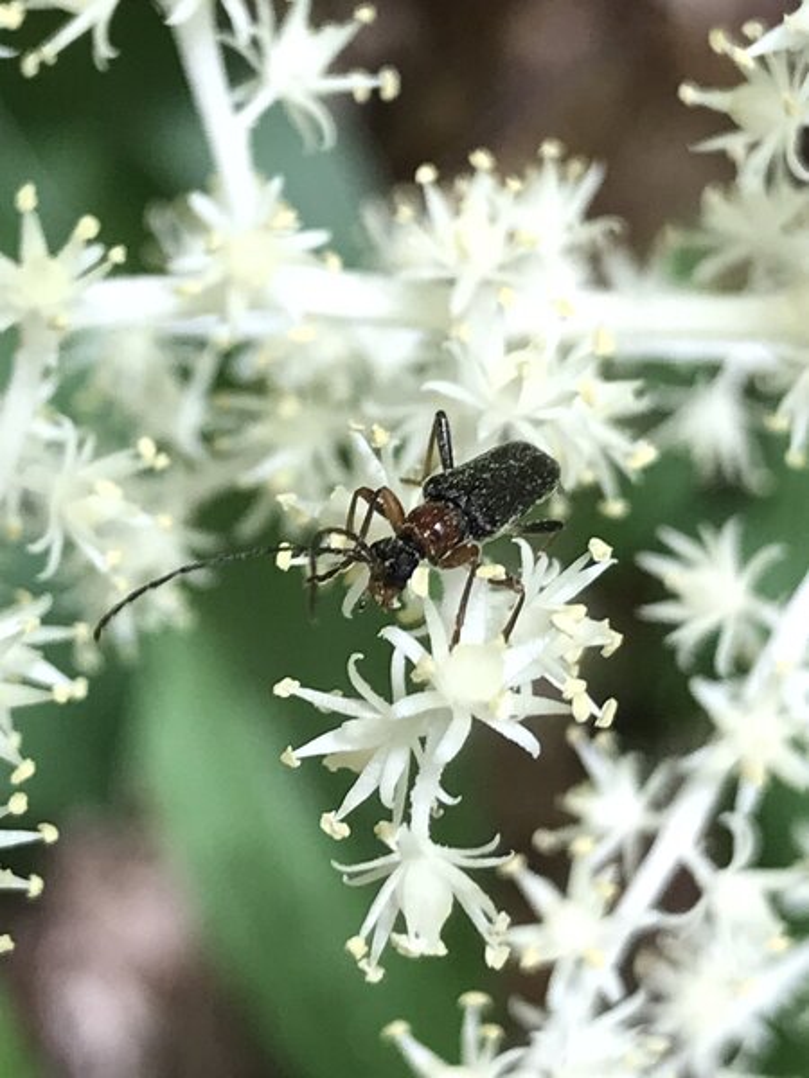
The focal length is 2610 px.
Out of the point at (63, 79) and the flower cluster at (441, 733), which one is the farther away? the point at (63, 79)
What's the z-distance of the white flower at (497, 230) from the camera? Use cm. 7.0 cm
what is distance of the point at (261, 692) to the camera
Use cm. 8.6 cm
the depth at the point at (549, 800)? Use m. 0.102 m
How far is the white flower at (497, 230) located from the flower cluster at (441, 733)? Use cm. 1.6 cm
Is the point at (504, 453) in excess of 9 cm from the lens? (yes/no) no
